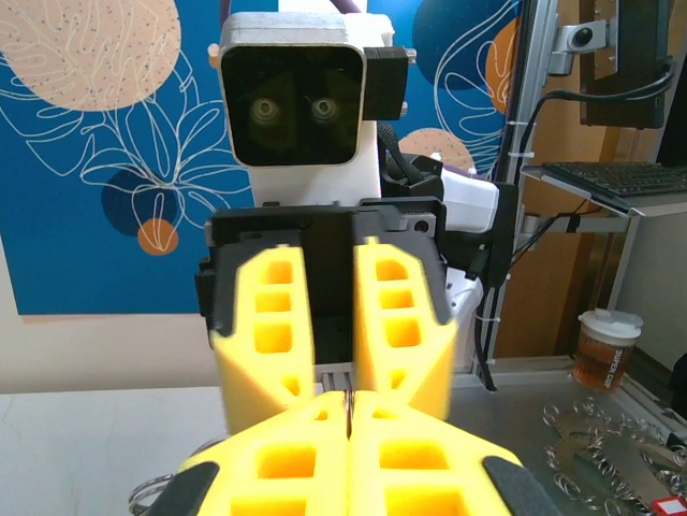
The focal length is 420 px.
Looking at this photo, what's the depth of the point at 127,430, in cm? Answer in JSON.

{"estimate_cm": 61.8}

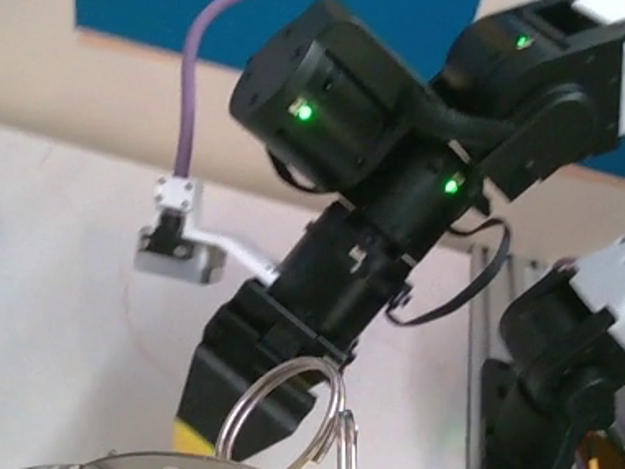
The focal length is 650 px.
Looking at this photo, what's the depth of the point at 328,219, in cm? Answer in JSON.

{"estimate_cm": 31.0}

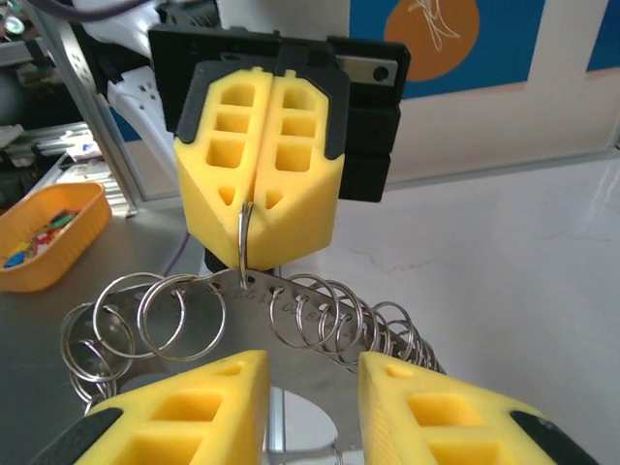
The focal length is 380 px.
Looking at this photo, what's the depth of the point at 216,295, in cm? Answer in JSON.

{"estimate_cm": 12.0}

